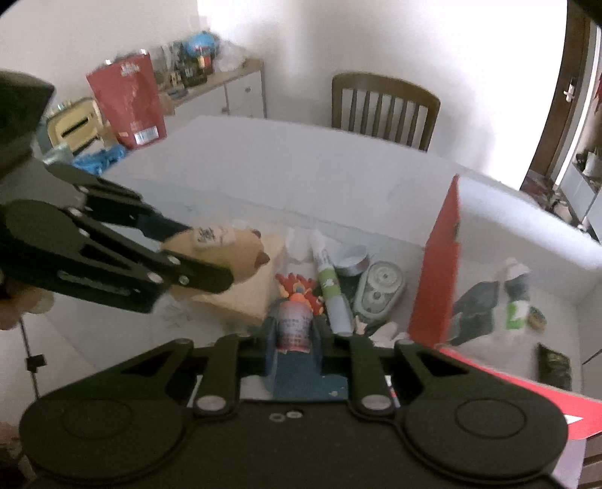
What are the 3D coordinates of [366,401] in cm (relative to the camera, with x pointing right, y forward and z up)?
(1.6, 5.7, -3.3)

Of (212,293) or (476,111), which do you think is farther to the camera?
(476,111)

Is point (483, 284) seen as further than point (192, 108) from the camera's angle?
No

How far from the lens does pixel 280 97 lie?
119.8 centimetres

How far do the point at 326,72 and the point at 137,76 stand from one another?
33.89 inches

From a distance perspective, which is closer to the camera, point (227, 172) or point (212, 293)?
point (212, 293)

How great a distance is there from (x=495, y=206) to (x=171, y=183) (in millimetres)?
489

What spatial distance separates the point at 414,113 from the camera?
0.967m

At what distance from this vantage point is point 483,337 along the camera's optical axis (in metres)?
0.168

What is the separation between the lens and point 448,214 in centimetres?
24.8

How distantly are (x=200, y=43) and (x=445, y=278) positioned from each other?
1.357 m

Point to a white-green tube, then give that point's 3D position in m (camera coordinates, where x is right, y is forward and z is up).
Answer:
(327, 278), at (0.033, 0.285, -0.022)

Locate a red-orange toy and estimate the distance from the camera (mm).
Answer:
[301,289], 271 mm

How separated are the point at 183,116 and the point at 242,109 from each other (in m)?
0.374

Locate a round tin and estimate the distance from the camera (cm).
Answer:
[351,263], 29.0 cm

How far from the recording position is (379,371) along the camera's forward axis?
0.071m

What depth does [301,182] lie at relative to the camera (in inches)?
17.02

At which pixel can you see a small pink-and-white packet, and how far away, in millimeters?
(293, 327), 133 millimeters

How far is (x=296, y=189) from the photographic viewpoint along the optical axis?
1.371 feet

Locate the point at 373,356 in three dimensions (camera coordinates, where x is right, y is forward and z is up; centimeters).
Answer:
(2.5, 8.2, -3.1)

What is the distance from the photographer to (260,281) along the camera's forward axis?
0.272 meters

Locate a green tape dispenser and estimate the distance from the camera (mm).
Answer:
(380,289), 279 mm
